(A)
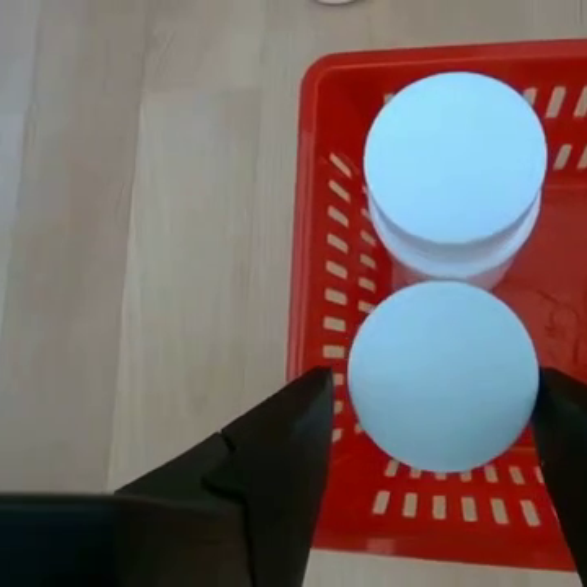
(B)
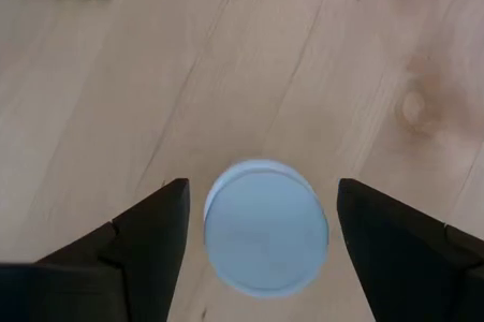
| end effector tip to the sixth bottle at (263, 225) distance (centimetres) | 1.3 |
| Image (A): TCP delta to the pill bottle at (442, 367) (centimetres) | 0.3 right; 1.3 up; 1.5 back |
